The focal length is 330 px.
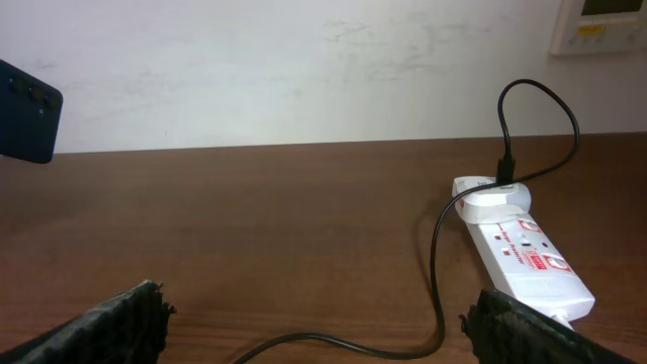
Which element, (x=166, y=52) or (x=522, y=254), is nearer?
(x=522, y=254)

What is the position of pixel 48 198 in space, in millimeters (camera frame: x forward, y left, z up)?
(508, 427, -28)

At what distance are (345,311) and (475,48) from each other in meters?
0.472

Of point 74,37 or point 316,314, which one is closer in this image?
point 316,314

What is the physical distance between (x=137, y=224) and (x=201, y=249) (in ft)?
0.387

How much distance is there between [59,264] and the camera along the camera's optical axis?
0.372 m

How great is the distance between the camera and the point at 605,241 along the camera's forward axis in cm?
34.8

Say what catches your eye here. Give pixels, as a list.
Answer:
- cable [433,273]

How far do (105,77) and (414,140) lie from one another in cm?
57.8

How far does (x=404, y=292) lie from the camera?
0.305 metres

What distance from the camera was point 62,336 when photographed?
0.062 m

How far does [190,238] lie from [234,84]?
0.304m

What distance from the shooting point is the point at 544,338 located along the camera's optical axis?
6.6cm

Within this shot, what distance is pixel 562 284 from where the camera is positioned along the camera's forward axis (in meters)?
0.268

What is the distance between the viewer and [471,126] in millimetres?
597

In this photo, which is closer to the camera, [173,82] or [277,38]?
[277,38]

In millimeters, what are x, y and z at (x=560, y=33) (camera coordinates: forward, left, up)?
(505, -374, 229)

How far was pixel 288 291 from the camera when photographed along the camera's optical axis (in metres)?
0.315
